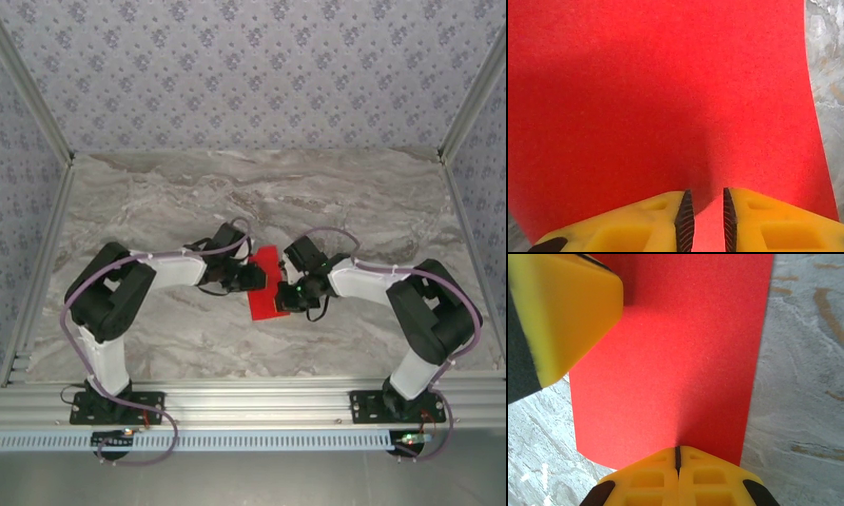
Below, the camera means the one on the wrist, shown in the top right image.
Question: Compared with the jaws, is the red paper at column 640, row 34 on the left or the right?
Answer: left

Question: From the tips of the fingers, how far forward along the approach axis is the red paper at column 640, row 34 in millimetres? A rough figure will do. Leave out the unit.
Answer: 6

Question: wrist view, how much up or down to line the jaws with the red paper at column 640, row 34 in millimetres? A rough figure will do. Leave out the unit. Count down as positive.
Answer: -49

